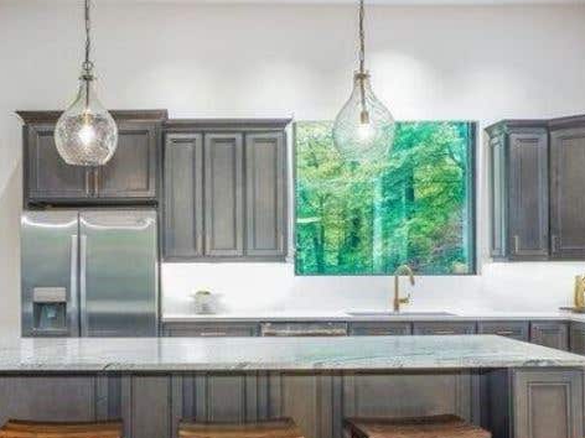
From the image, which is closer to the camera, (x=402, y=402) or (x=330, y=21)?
(x=402, y=402)

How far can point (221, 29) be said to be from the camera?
5947 mm

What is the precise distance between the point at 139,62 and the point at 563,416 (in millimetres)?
4099

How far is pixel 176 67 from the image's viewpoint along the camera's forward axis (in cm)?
588

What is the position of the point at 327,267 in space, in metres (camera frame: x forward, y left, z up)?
(6.04, -0.27, -0.40)

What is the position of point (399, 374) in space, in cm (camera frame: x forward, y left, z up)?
(337, -47, -70)

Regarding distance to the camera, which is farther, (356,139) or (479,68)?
(479,68)

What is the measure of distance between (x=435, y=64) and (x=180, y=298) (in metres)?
2.77

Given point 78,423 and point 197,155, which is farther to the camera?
point 197,155

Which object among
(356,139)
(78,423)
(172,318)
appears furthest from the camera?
(172,318)

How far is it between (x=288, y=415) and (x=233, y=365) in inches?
20.3

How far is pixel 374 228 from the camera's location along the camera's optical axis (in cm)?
612

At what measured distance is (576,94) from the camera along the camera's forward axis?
6213mm

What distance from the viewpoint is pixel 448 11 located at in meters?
6.16

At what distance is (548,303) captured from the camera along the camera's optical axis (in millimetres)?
6062

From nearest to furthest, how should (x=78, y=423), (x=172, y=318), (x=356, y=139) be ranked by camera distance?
(x=78, y=423) → (x=356, y=139) → (x=172, y=318)

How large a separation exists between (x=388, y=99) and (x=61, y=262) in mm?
2880

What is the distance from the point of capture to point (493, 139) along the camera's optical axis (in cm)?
606

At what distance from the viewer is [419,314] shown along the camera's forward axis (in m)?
5.50

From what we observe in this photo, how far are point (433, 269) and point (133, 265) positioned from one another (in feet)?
8.10

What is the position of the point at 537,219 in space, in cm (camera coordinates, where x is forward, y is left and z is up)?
(574, -180, -1)

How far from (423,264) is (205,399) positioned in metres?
3.22

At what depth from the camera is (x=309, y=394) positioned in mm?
3332
